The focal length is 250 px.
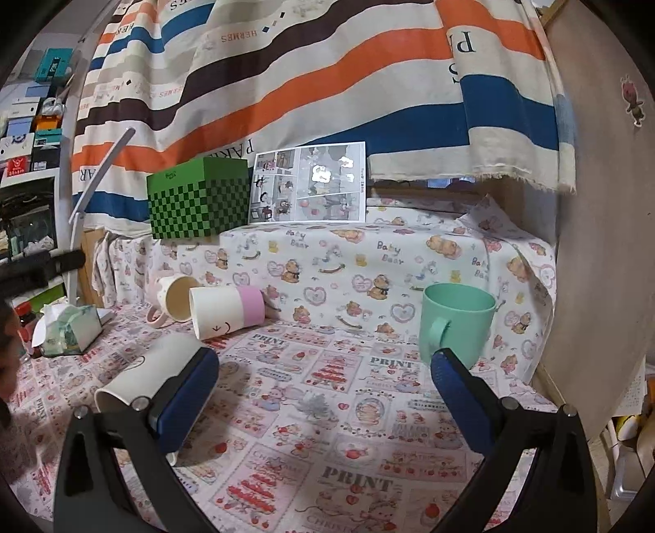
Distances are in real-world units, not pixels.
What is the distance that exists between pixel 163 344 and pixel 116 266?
53.9cm

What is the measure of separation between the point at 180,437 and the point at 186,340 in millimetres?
167

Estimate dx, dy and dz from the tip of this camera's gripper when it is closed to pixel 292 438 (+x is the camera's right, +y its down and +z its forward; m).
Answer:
(-0.030, 0.104, 0.056)

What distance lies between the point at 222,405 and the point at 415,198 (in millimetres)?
421

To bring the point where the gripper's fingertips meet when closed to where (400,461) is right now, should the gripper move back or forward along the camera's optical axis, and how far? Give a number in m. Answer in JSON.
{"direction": "forward", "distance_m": 0.026}

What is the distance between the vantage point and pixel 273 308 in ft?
1.33

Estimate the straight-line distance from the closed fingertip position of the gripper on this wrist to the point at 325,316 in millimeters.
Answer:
256

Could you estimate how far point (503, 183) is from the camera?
347 mm

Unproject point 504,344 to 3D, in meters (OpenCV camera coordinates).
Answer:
(0.276, 0.105, 0.306)

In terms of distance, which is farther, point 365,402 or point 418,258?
point 418,258

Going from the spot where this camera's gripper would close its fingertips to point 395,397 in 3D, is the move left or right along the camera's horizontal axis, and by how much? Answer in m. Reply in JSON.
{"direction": "right", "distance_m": 0.070}

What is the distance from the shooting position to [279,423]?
202 millimetres

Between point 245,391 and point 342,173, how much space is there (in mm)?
380

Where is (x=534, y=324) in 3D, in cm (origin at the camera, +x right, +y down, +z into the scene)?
(31.5, 7.3, 27.9)

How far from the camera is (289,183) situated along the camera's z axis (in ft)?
1.47

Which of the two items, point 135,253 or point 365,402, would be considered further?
point 135,253

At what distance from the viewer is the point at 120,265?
1.707ft

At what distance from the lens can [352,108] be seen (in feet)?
1.25

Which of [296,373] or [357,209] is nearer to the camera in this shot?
[296,373]

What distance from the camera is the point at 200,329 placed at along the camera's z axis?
307 millimetres

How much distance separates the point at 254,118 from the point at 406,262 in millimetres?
429

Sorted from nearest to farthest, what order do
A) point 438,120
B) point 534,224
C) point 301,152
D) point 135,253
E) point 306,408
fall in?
point 306,408
point 438,120
point 534,224
point 301,152
point 135,253

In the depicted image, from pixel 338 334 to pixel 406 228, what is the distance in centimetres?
18.3

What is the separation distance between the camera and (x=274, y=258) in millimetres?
375

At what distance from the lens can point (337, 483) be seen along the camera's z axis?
14.0 cm

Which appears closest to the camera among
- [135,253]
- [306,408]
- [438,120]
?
[306,408]

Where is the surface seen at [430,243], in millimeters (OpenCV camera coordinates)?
(134, -42, 303)
